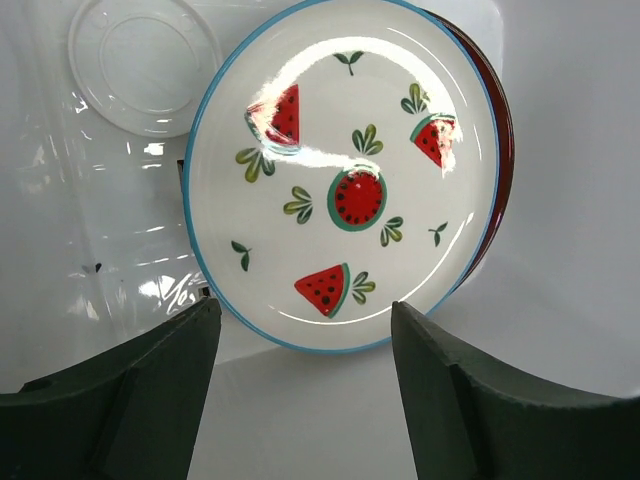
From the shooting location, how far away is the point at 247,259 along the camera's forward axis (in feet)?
0.709

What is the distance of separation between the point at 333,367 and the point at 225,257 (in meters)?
0.106

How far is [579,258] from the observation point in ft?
0.942

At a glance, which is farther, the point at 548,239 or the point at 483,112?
the point at 548,239

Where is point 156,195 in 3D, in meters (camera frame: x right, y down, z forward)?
(-0.092, -0.026, 0.210)

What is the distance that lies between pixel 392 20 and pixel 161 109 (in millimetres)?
135

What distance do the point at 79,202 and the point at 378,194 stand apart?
0.166 metres

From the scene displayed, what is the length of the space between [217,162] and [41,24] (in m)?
0.094

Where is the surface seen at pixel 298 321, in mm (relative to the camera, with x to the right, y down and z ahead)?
(-17, 48, 240)

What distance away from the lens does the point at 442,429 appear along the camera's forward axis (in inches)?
3.40

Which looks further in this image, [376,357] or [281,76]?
[376,357]

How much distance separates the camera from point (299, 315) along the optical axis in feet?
0.789

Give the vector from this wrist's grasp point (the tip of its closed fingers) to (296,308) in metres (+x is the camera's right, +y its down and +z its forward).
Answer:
(-0.010, 0.015, 0.090)

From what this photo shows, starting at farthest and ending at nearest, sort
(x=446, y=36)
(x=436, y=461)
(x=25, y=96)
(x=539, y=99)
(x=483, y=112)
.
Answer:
1. (x=539, y=99)
2. (x=483, y=112)
3. (x=446, y=36)
4. (x=25, y=96)
5. (x=436, y=461)

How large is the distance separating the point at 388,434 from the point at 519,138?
245 millimetres

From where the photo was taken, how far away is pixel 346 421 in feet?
0.716

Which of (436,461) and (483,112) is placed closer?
(436,461)

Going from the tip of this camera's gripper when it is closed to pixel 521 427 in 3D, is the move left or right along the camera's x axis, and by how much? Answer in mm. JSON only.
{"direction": "right", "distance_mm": 35}

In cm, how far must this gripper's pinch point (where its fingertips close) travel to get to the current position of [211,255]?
8.0

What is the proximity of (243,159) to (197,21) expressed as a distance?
2.91 inches

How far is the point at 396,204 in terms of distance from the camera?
0.254 metres

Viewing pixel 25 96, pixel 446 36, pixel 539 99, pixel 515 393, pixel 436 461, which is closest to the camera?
pixel 515 393

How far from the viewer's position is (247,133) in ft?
0.652

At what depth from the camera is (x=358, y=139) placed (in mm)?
230

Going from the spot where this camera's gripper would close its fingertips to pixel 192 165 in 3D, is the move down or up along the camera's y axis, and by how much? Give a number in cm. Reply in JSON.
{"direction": "up", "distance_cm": 6.3}

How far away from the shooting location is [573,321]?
0.278 metres

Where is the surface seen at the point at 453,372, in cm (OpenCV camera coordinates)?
(2.6, 2.7, 8.1)
